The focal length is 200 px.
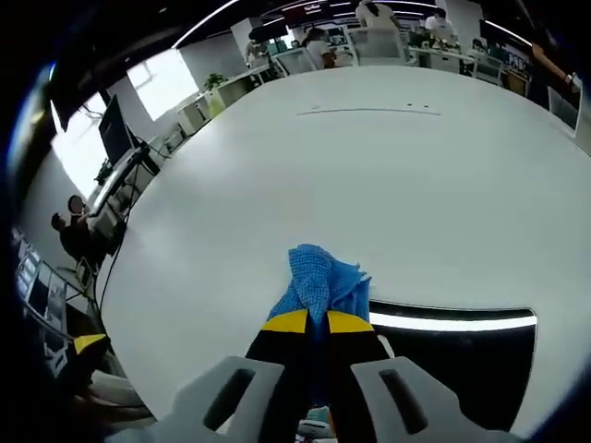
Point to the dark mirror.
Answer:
(462,355)

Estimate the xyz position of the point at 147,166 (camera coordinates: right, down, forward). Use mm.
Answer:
(-694, -255, 613)

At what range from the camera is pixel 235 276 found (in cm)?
17.7

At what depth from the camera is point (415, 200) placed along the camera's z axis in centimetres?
17.1

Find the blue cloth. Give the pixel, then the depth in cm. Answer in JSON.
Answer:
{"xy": [321, 281], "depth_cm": 11.0}

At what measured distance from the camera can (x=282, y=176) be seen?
9.86 inches

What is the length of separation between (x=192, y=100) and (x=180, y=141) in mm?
1036

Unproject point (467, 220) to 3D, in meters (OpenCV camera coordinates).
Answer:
(0.157, -0.004, 0.140)

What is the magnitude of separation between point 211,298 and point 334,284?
0.428 feet

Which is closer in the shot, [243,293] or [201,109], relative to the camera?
[243,293]

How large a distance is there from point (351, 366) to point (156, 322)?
0.786ft

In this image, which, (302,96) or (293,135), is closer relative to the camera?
(293,135)

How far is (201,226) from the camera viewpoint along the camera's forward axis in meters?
0.239

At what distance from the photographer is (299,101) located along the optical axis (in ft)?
1.466

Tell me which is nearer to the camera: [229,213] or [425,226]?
[425,226]

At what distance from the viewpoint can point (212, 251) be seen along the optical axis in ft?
0.675

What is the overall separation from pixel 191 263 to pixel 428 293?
0.247 m

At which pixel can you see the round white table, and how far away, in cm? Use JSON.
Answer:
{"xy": [388, 175], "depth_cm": 20.1}

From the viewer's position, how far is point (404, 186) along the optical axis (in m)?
0.185

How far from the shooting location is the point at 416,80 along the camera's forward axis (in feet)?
1.373
